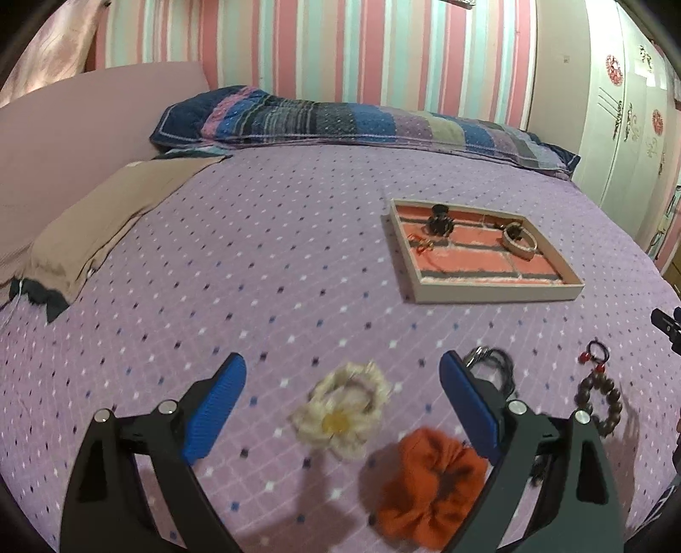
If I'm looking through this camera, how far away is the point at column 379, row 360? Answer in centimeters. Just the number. 25.5
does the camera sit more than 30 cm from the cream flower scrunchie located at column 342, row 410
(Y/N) N
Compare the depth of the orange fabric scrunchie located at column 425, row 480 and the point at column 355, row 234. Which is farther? point at column 355, row 234
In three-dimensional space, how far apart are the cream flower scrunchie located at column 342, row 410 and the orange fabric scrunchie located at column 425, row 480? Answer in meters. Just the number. 0.088
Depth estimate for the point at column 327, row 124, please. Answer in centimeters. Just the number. 93.9
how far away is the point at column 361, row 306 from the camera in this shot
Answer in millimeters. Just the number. 315
